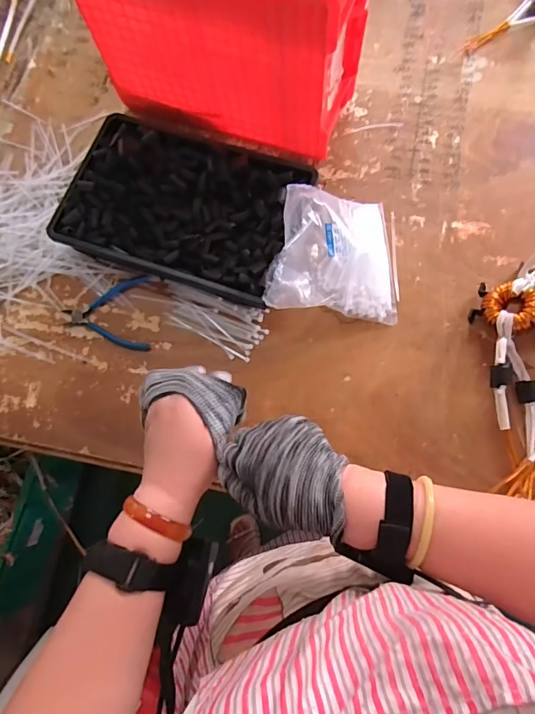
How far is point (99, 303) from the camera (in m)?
0.692
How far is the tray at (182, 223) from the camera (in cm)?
71.0
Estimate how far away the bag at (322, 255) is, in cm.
67.6
